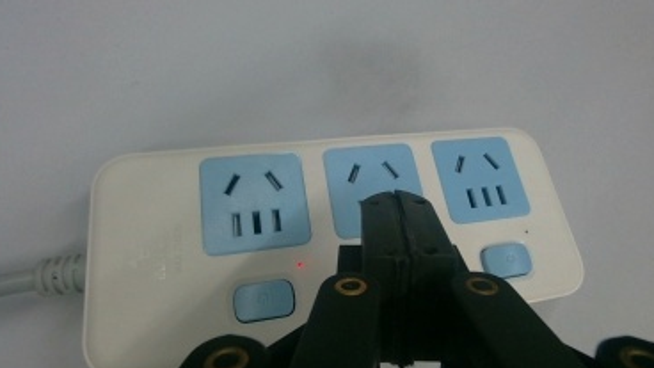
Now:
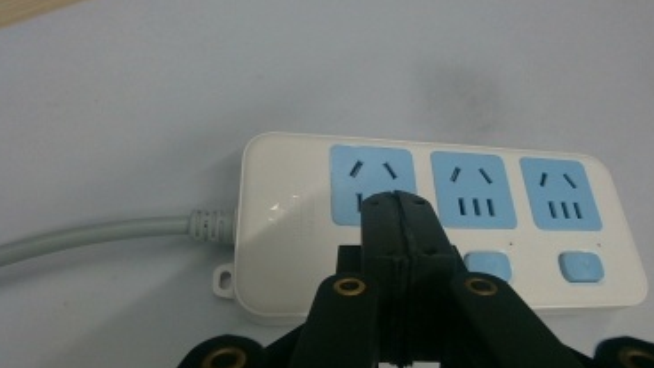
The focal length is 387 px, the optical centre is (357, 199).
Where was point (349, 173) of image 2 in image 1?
[223, 191]
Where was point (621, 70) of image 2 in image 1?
[556, 22]
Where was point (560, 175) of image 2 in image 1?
[480, 156]
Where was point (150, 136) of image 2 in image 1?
[0, 170]
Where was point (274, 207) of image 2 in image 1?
[131, 244]
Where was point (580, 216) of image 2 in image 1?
[504, 201]
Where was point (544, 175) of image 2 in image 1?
[461, 158]
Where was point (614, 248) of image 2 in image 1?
[544, 232]
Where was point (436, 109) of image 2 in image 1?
[346, 93]
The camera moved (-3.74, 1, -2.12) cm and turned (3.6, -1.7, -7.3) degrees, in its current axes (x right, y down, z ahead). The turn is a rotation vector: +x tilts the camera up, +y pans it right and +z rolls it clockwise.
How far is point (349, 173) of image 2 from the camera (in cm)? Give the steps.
Match in image 1: (223, 191)
Lens distortion: small
With the camera's turn undone = (223, 191) rotated by (-3.6, 1.7, 7.3) degrees = (236, 199)
Disparity in x = 236 - 349 = -113 px
Pixels from centre = 236 - 357 = -121 px
Depth = (focal length × move right - pixels from centre × move ahead) / disparity = (387 × (-3.74) - (-121) × (-2.12)) / (-113) = (-1447.38 - 256.52) / (-113) = -1703.9 / (-113) = 15.1 cm
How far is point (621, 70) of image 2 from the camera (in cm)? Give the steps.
Match in image 1: (556, 22)
Lens distortion: small
With the camera's turn undone = (556, 22) rotated by (-3.6, 1.7, 7.3) degrees = (585, 75)
Disparity in x = 585 - 621 = -36 px
Pixels from centre = 585 - 357 = 228 px
Depth = (focal length × move right - pixels from centre × move ahead) / disparity = (387 × (-3.74) - 228 × (-2.12)) / (-36) = (-1447.38 - (-483.36)) / (-36) = -964.02 / (-36) = 26.8 cm
